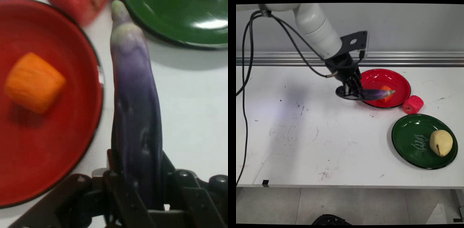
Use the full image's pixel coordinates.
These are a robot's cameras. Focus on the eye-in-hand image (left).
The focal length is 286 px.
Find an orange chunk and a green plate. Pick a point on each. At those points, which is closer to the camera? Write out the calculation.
Orange chunk: pixel (34, 82), depth ≈ 28.8 cm
Green plate: pixel (183, 21), depth ≈ 33.4 cm
Compare the depths: 28.8 < 33.4
Closer: orange chunk
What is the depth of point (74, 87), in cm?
32.3
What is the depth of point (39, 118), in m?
0.322
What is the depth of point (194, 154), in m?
0.304
